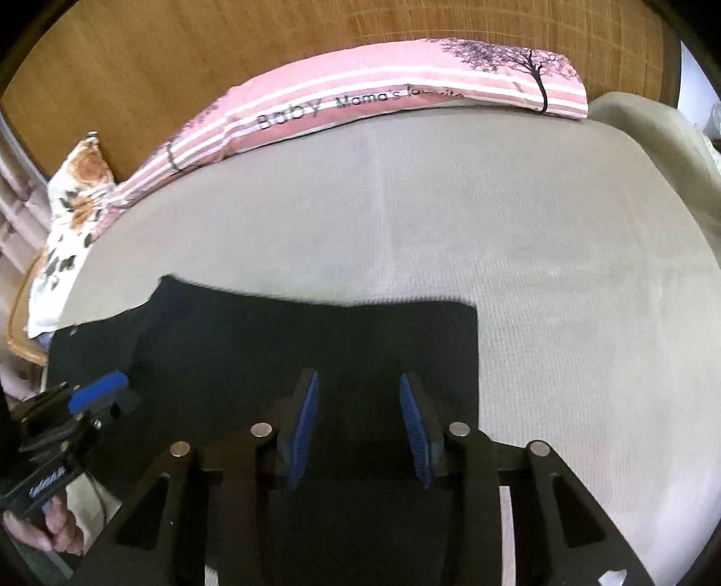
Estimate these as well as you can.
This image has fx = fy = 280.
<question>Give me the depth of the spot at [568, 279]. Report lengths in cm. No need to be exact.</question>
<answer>16 centimeters</answer>
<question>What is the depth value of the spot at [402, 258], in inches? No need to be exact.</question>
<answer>8 inches</answer>
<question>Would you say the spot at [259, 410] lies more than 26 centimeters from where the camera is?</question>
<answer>No</answer>
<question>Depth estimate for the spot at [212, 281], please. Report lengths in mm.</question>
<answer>235 millimeters</answer>
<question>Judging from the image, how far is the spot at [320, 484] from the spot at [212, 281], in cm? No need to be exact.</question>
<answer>20 centimeters</answer>
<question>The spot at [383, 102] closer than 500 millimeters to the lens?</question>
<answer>Yes</answer>
